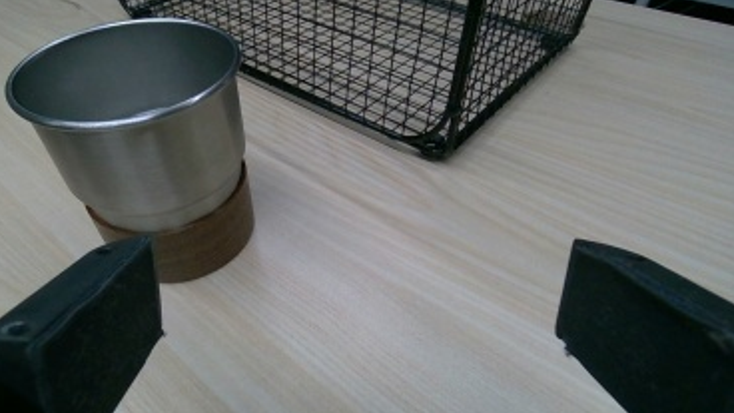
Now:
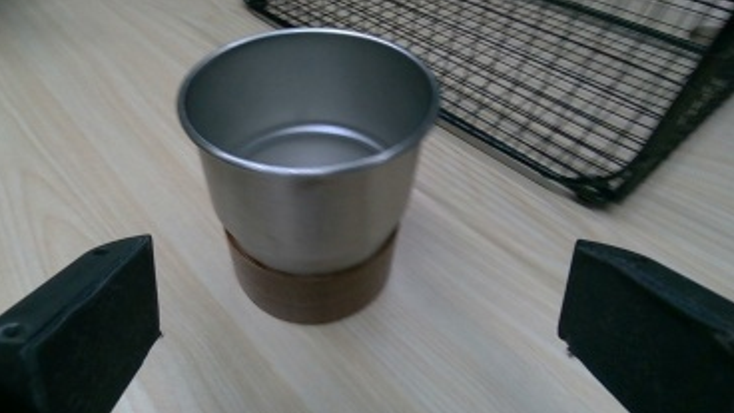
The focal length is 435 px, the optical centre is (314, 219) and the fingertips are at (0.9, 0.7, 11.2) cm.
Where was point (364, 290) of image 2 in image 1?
[220, 243]
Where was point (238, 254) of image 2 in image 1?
[99, 225]
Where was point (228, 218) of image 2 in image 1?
[81, 189]
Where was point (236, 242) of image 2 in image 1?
[95, 213]
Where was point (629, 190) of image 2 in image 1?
[459, 141]
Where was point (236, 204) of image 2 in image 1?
[82, 170]
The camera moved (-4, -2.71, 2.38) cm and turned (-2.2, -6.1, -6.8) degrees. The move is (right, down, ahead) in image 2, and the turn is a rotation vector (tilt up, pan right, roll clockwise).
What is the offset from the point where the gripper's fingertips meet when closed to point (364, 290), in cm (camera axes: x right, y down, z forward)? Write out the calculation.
Match in image 1: (220, 243)
Lens distortion: small
With the camera's turn undone = (220, 243) rotated by (2.2, 6.1, 6.8) degrees = (266, 218)
Parallax in x = 266 - 364 = -98 px
Pixels from centre = 266 - 314 = -48 px
Depth = (focal length × move right - pixels from centre × move ahead) / parallax = (435 × (-4) - (-48) × 2.38) / (-98) = (-1740 - (-114.24)) / (-98) = -1625.76 / (-98) = 16.6 cm
Right of the camera = (x - centre x) × depth / focal length = (364 - 314) × 16.6 / 435 = 1.9 cm
Down from the camera = (y - centre y) × depth / focal length = (290 - 219) × 16.6 / 435 = 2.7 cm
From the fingertips = (right, down, depth) - fingertips = (1.9, 2.7, 16.6) - (0.9, 0.7, 11.2) = (1.0, 2.0, 5.4) cm
Between the fingers? no
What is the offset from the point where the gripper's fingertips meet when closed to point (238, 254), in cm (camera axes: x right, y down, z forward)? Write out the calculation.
Match in image 1: (99, 225)
Lens distortion: small
With the camera's turn undone = (99, 225) rotated by (2.2, 6.1, 6.8) degrees = (155, 187)
Parallax in x = 155 - 238 = -83 px
Pixels from centre = 155 - 314 = -159 px
Depth = (focal length × move right - pixels from centre × move ahead) / parallax = (435 × (-4) - (-159) × 2.38) / (-83) = (-1740 - (-378.42)) / (-83) = -1361.58 / (-83) = 16.4 cm
Right of the camera = (x - centre x) × depth / focal length = (238 - 314) × 16.4 / 435 = -2.9 cm
Down from the camera = (y - centre y) × depth / focal length = (254 - 219) × 16.4 / 435 = 1.3 cm
From the fingertips = (right, down, depth) - fingertips = (-2.9, 1.3, 16.4) - (0.9, 0.7, 11.2) = (-3.8, 0.6, 5.2) cm
Between the fingers? no
